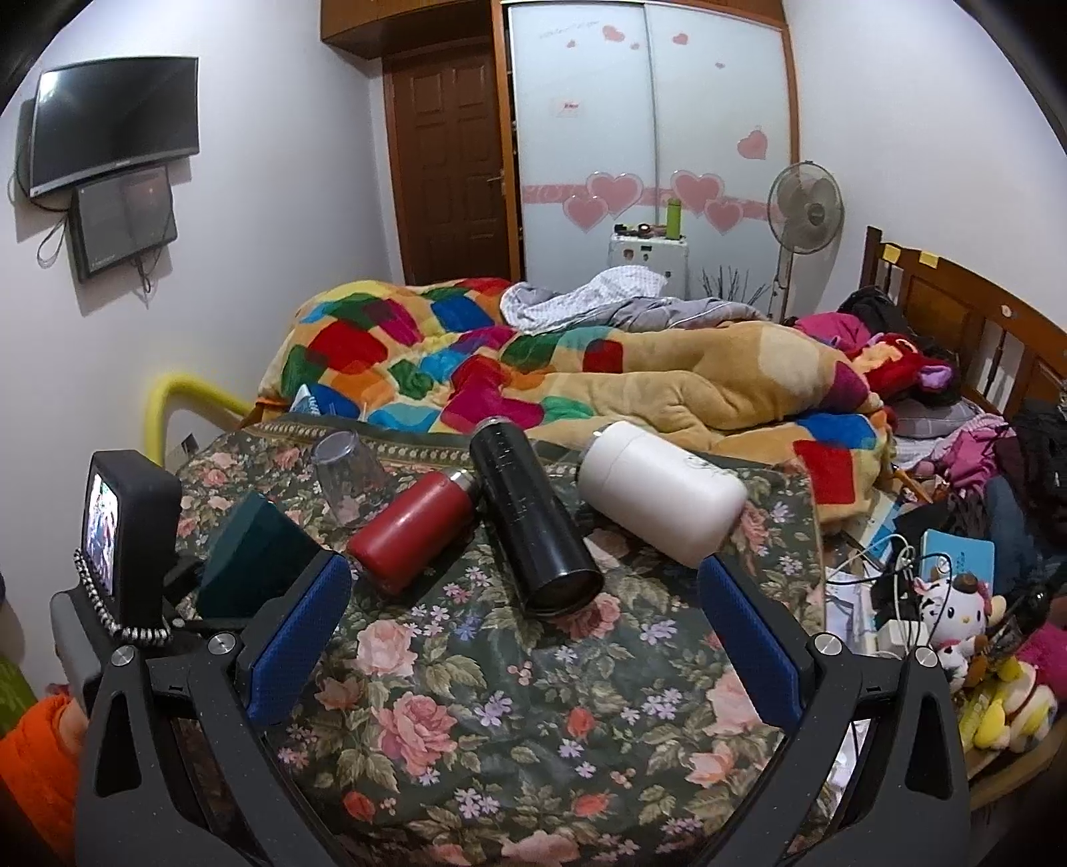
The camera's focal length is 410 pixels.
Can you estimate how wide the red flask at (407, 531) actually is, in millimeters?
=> Around 58 mm.
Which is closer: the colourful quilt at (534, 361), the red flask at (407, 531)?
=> The red flask.
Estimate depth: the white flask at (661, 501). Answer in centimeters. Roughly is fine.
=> Around 30 cm.
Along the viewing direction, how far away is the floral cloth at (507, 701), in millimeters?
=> Around 245 mm.
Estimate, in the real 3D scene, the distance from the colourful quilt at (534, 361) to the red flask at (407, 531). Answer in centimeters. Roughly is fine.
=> Around 57 cm.
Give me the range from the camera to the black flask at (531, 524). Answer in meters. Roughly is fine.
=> Around 0.30 m.
